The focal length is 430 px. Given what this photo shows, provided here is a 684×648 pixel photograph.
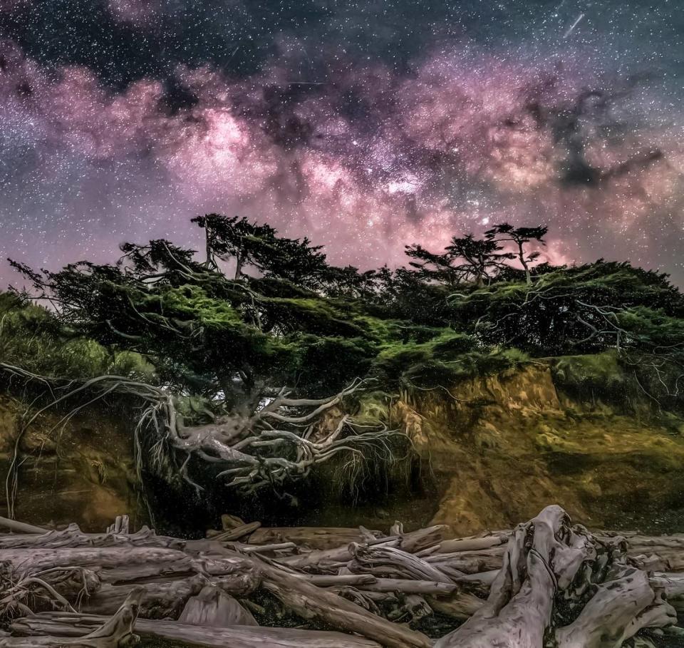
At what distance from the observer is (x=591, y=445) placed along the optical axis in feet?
34.7

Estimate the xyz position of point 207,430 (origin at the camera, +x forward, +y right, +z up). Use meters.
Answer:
(9.52, -2.99, -2.36)

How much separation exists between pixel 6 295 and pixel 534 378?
44.7 ft

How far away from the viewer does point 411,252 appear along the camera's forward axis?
12.8 metres

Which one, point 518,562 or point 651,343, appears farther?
point 651,343

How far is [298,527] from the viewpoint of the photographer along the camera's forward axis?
880 centimetres

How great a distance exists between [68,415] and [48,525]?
2041 mm

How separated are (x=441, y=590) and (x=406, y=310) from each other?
7874mm

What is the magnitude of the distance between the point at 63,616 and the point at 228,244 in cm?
892

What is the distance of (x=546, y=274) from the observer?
35.3 feet

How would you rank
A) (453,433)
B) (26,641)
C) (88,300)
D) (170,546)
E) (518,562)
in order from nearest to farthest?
(26,641) → (518,562) → (170,546) → (88,300) → (453,433)

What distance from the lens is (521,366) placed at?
477 inches

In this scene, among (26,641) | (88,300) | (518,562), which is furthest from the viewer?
(88,300)

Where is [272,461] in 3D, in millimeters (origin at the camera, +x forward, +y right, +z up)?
(8906, -1445, -2861)

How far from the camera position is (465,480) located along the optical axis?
965 cm

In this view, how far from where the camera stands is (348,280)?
12664 mm

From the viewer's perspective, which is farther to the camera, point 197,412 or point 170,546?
point 197,412

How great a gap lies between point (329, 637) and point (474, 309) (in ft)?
31.2

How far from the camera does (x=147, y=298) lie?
29.6 feet

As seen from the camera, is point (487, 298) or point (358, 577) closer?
point (358, 577)

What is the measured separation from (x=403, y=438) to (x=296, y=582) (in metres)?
5.93

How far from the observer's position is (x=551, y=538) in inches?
207

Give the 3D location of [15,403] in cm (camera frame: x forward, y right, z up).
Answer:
(911, -695, -168)
